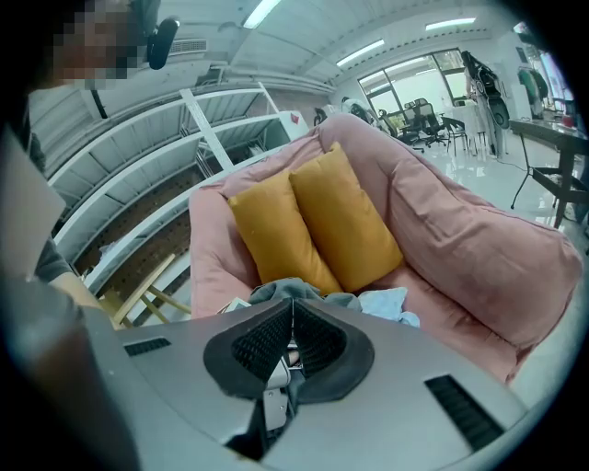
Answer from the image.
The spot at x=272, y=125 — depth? about 1.67 m
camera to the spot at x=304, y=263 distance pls about 0.29 m
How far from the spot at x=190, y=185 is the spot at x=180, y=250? about 0.81 m
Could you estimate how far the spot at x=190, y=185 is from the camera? about 1.44 m
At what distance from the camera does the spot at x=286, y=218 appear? about 0.30 m
